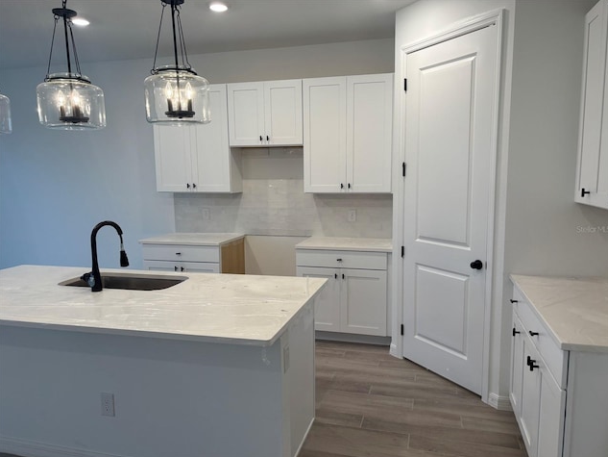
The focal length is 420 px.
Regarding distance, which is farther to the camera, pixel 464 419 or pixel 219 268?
pixel 219 268

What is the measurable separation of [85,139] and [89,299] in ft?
11.0

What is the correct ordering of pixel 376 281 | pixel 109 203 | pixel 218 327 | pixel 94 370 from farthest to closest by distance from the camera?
pixel 109 203 > pixel 376 281 > pixel 94 370 > pixel 218 327

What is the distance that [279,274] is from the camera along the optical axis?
4.48 m

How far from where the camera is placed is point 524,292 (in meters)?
2.20

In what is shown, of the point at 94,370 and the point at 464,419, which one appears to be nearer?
the point at 94,370

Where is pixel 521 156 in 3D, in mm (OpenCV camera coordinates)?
(1300, -431, 2516)

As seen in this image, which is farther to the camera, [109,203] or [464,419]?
[109,203]

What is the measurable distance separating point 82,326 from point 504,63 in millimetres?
2693

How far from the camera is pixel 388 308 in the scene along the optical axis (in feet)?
12.1

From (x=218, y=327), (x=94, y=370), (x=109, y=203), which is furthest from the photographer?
(x=109, y=203)

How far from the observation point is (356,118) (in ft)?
12.3

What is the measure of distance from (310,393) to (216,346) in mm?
824

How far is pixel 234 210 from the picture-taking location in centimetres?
458

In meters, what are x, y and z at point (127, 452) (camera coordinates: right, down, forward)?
(-0.90, 1.14, 2.14)

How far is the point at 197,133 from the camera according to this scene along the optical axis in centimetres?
420

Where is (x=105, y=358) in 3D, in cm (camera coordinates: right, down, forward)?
(-99, 65, 210)

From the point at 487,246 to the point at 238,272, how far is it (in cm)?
256

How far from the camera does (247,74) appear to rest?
14.3ft

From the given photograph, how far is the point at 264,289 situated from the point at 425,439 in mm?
1268

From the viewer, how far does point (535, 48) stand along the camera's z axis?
2.43 metres

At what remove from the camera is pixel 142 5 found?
10.3ft

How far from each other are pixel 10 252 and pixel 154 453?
448cm
